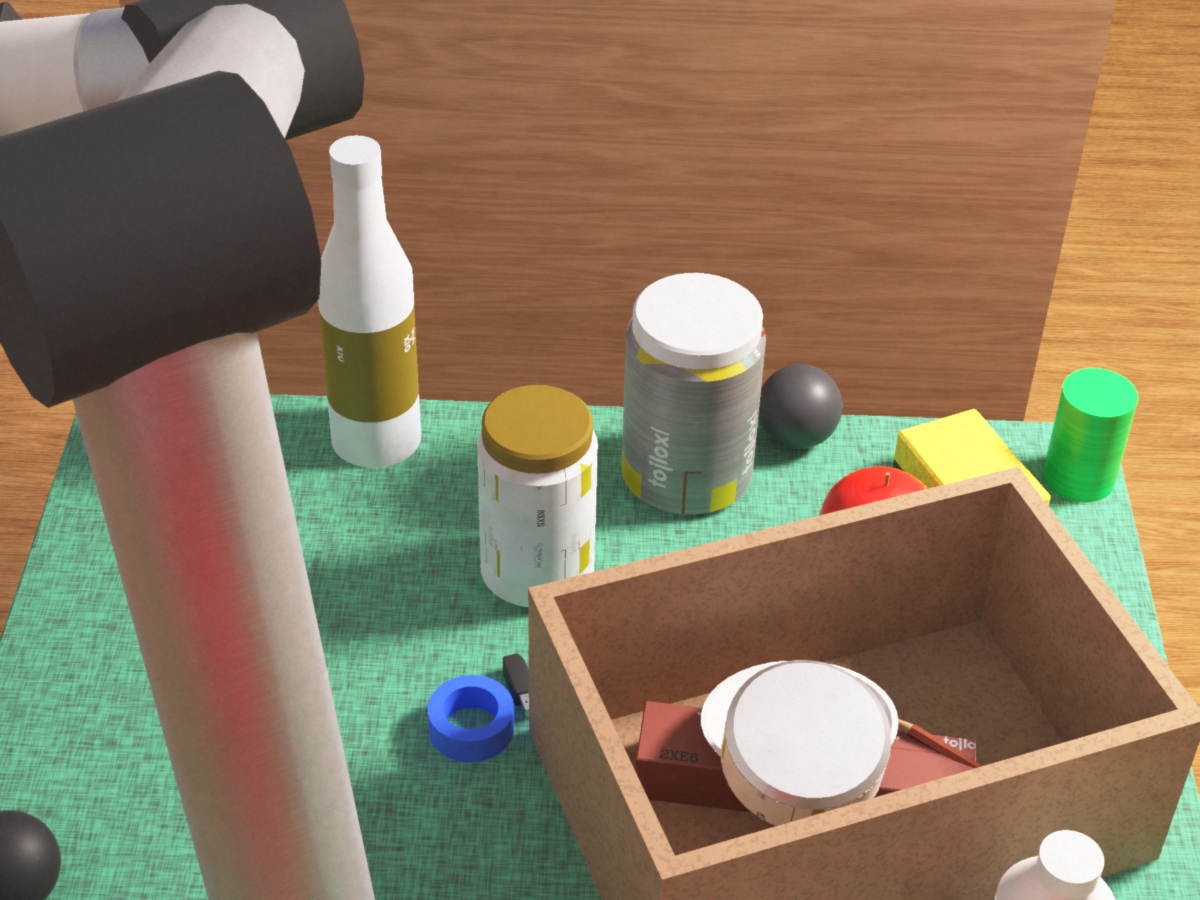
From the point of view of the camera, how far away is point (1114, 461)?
1.30 m

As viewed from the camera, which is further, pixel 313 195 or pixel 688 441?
pixel 313 195

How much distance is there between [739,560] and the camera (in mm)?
1119

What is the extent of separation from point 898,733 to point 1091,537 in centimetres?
25.0

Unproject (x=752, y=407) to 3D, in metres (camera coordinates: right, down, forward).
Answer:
(0.095, -0.027, 1.260)

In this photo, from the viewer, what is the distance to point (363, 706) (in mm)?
1180

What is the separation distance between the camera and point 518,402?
1186 mm

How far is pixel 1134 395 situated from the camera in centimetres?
128.5

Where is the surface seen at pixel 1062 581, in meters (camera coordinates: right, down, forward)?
(0.259, 0.074, 1.125)

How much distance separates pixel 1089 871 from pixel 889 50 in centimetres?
73.4

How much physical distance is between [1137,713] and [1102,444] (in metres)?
0.26

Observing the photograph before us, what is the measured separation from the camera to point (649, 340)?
121.9 cm

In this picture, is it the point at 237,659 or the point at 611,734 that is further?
the point at 611,734

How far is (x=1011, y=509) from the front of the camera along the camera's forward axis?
116.5 centimetres

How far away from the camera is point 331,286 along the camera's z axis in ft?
4.06

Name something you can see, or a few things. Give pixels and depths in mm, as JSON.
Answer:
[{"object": "bottle", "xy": [367, 318], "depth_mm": 1245}, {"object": "can", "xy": [804, 741], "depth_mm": 1018}]

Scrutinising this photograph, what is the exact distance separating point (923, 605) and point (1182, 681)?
1.14m

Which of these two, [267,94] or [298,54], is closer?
[267,94]
